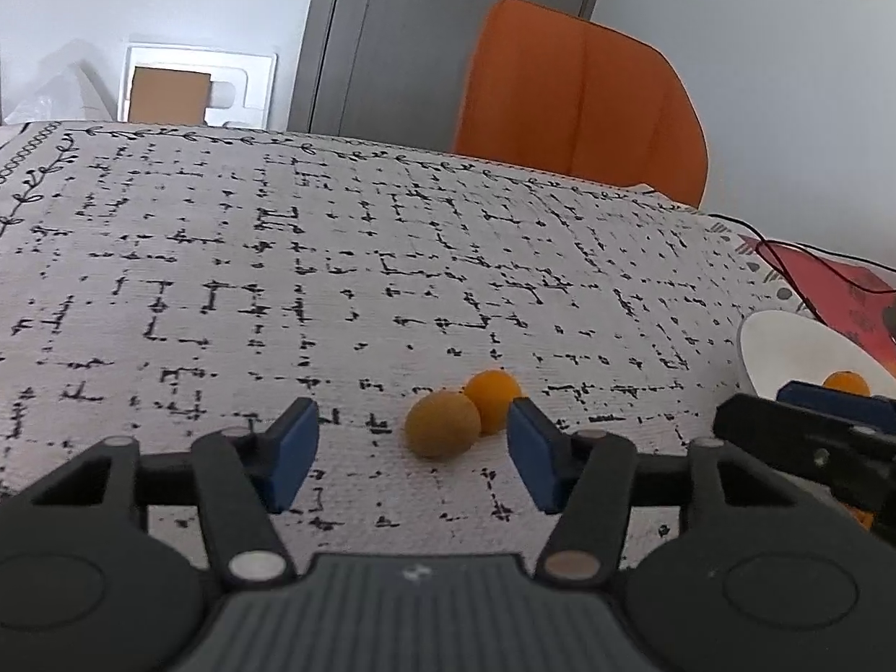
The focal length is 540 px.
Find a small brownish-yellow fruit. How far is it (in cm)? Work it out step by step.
Pixel: (442, 426)
Opposite edges: (405, 438), (478, 413)
Size in the image = sqrt((478 - 405)^2 + (438 - 413)^2) = 77 px
Physical size: about 2.8 cm
Distance from the camera = focal length * physical size / size in the image = 540 * 2.8 / 77 = 19.6 cm
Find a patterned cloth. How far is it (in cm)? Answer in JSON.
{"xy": [162, 286], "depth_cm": 23.1}
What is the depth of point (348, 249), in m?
0.298
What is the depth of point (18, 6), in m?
1.133
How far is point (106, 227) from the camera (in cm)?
25.7
